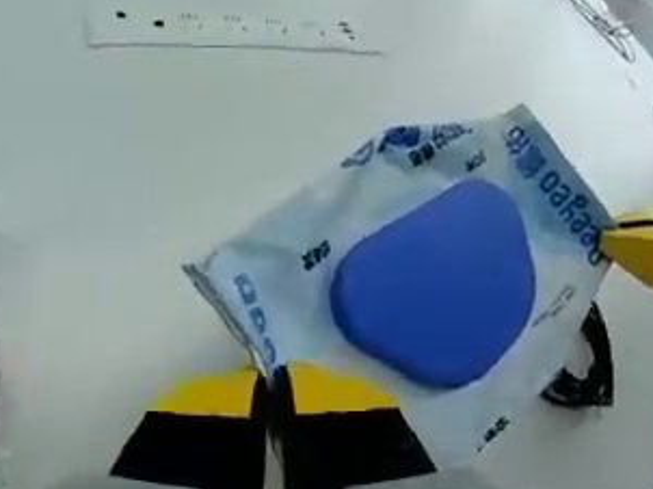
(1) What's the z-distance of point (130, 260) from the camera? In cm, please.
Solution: Around 23.8 centimetres.
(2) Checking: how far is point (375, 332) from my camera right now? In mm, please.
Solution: The camera is 143 millimetres from point (375, 332).
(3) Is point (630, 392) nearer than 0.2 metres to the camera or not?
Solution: No.
